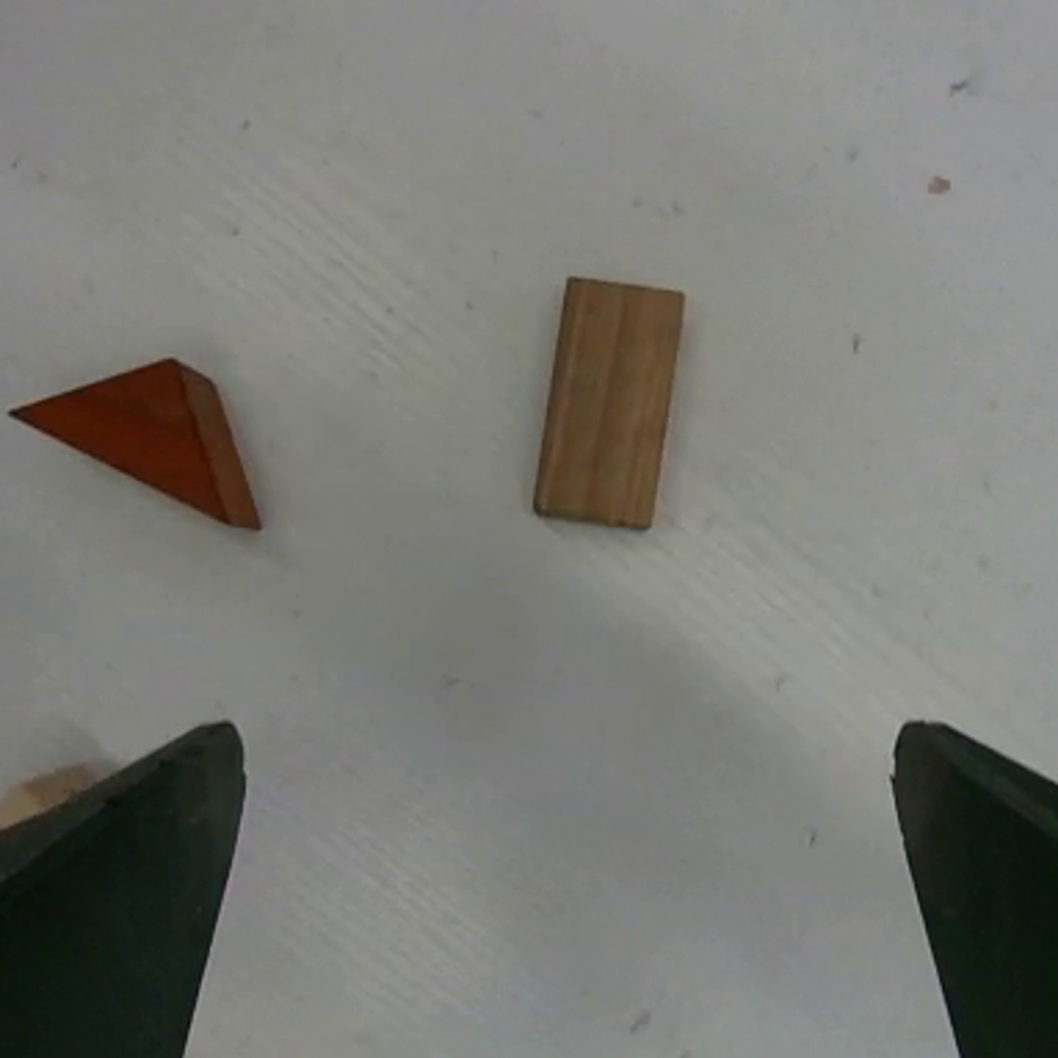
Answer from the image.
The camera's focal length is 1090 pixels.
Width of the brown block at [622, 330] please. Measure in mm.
29 mm
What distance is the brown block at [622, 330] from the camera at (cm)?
26.7 cm
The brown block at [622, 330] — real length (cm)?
5.8 cm
